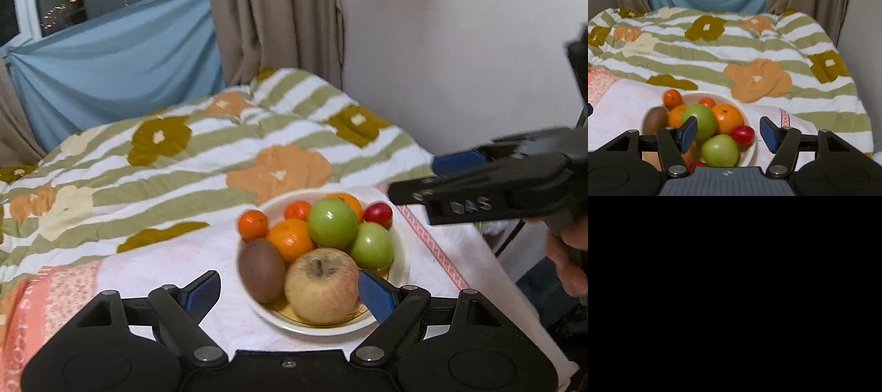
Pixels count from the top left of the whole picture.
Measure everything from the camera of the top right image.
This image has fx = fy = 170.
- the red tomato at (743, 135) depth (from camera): 24 cm
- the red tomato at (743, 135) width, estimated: 3 cm
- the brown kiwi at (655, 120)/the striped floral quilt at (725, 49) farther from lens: the striped floral quilt
